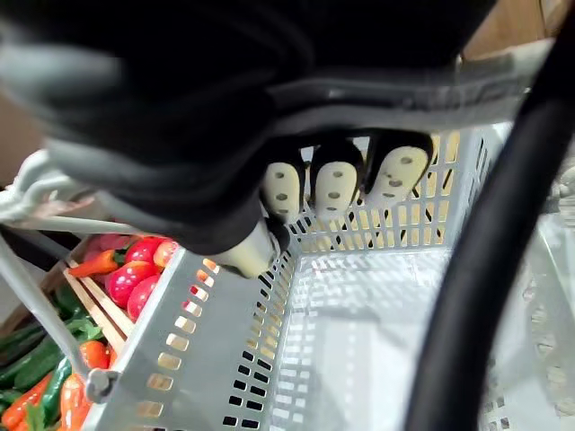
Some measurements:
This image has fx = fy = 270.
Question: Camera distance of the point at (342, 192)?
Options: 0.012 metres | 0.050 metres | 0.100 metres | 0.025 metres
Answer: 0.100 metres

Question: Camera distance of the point at (257, 406)?
Options: 0.200 metres | 0.286 metres
Answer: 0.286 metres

Question: Camera distance of the point at (382, 278)?
Options: 0.343 metres | 1.358 metres | 0.858 metres | 0.543 metres
Answer: 0.343 metres

Question: Camera distance of the point at (181, 180)?
Options: 0.057 metres | 0.027 metres
Answer: 0.057 metres

Question: Camera distance of the point at (444, 224)?
Options: 1.232 metres | 0.305 metres | 0.613 metres
Answer: 0.305 metres

Question: Camera distance of the point at (106, 258)?
Options: 0.686 metres | 0.177 metres | 1.350 metres | 0.349 metres
Answer: 0.686 metres

Question: how far away is the point at (413, 108) from the camera in this shot
Options: 0.040 metres | 0.105 metres | 0.065 metres | 0.170 metres
Answer: 0.065 metres

